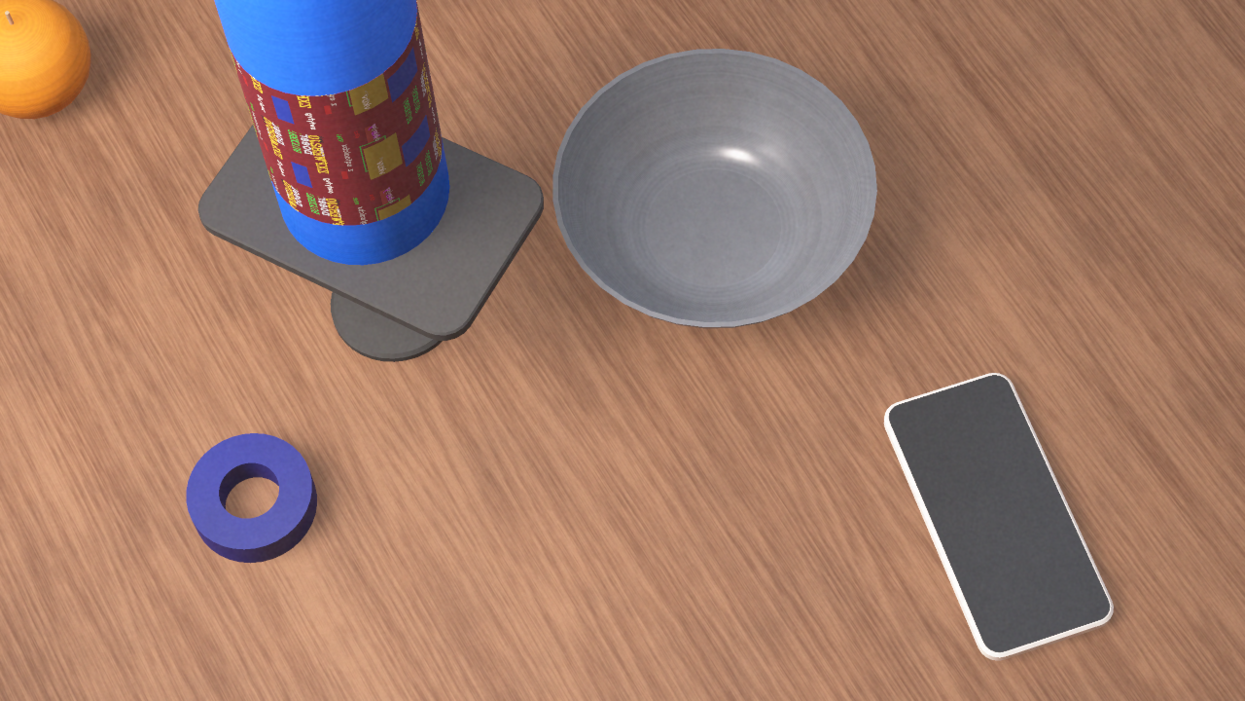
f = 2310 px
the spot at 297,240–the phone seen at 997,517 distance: 0.4m
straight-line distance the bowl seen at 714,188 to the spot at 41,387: 0.4m
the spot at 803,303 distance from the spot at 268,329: 0.3m
